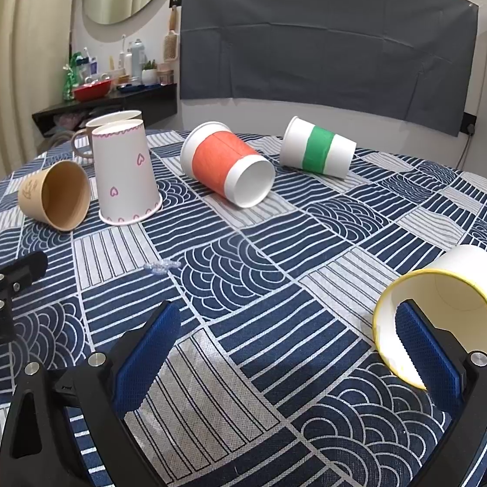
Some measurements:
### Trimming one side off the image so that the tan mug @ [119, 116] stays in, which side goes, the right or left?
right

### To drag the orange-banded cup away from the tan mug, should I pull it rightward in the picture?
yes

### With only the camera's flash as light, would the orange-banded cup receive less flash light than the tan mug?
no

